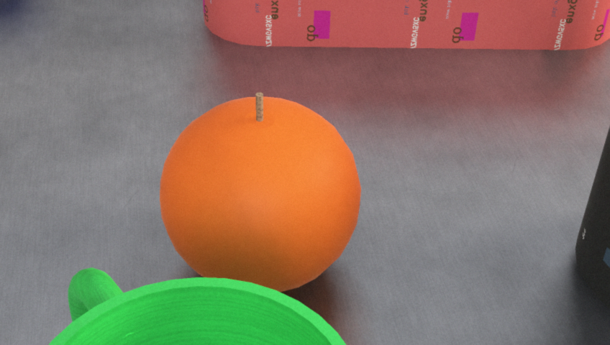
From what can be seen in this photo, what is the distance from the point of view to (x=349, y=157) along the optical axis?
31.1 centimetres

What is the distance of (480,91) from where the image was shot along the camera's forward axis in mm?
437

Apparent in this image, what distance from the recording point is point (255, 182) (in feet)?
0.942

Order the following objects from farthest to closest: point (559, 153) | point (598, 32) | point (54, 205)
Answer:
point (598, 32)
point (559, 153)
point (54, 205)

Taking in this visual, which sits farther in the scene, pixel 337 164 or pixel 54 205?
pixel 54 205

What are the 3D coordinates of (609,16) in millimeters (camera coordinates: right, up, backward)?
(158, 81, -465)

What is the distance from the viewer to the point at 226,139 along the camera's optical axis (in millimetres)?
295

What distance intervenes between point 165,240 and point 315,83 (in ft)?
0.422

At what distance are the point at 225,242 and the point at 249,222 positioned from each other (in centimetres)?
1.1

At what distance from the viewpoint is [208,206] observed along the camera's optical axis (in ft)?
0.952

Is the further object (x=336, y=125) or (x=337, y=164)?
(x=336, y=125)

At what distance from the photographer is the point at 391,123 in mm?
415

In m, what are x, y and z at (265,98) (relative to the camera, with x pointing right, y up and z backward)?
(-0.014, 0.026, -0.316)

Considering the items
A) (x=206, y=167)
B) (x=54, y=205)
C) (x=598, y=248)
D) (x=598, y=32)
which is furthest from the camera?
(x=598, y=32)

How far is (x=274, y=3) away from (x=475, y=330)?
20.8 centimetres

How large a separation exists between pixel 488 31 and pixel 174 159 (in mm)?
221

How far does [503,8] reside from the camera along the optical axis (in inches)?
17.86

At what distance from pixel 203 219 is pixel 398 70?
19.0cm

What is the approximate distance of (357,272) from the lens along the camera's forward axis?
339mm

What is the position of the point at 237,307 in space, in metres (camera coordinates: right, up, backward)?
(-0.017, -0.034, -0.225)

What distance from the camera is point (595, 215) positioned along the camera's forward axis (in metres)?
0.317

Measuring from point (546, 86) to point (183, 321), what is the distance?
0.273 meters

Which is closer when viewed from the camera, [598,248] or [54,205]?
[598,248]
